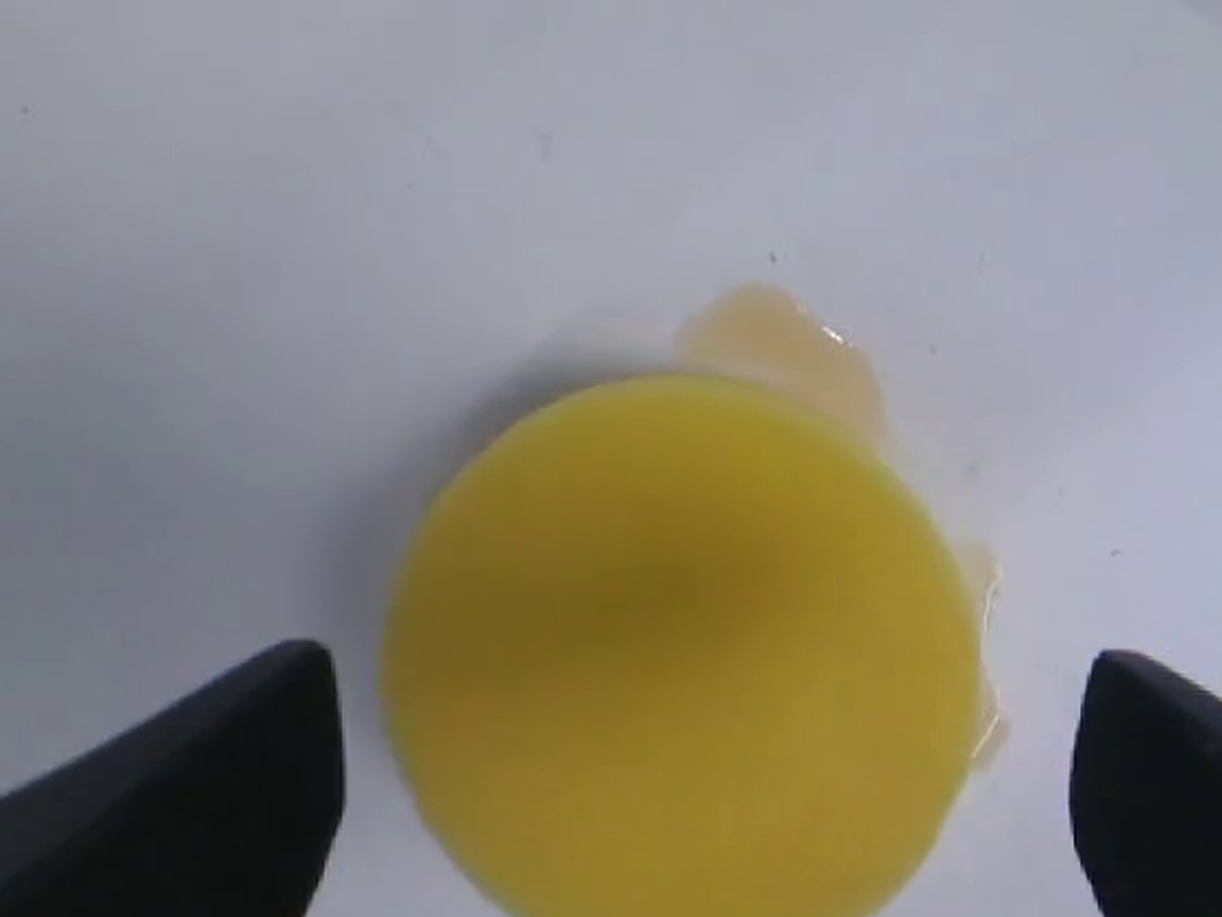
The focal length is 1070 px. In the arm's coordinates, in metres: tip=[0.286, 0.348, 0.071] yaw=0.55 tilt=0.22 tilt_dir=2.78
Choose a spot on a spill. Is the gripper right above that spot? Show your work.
Spill: pixel (783, 351)
Where the gripper would land: (744, 629)
Gap right in the picture ≈ 0.003 m
Gap up in the picture ≈ 0.043 m
Picture right, in the arm's axes = (cos(yaw), sin(yaw)) = (cos(0.55), sin(0.55)) = (0.853, 0.523)
Picture up, in the arm's axes = (-sin(yaw), cos(yaw)) = (-0.523, 0.853)
Move = gap right · picture right + gap up · picture up = 0.003 · (0.853, 0.523) + 0.043 · (-0.523, 0.853) = (-0.020, 0.038) m
Goal = tip + move = (0.286, 0.348) + (-0.020, 0.038) = (0.266, 0.386) m
Distance to move = √((-0.020)² + 0.038²) = 0.043 m
Lined up (within 0.02 m)? 0.043 ≥ 0.02, so no
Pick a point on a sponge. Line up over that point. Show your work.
Sponge: pixel (685, 663)
Where the gripper would land: (744, 629)
Gap right in the picture ≈ -0.009 m
Gap up in the picture ≈ -0.006 m
Picture right, in the arm's axes = (cos(yaw), sin(yaw)) = (cos(0.55), sin(0.55)) = (0.853, 0.523)
Picture up, in the arm's axes = (-sin(yaw), cos(yaw)) = (-0.523, 0.853)
Move = gap right · picture right + gap up · picture up = -0.009 · (0.853, 0.523) + (-0.006) · (-0.523, 0.853) = (-0.005, -0.010) m
Goal = tip + move = (0.286, 0.348) + (-0.005, -0.010) = (0.281, 0.338) m
Distance to move = √((-0.005)² + (-0.010)²) = 0.011 m
Lined up before the move (within 0.02 m)? 0.011 < 0.02, so yes
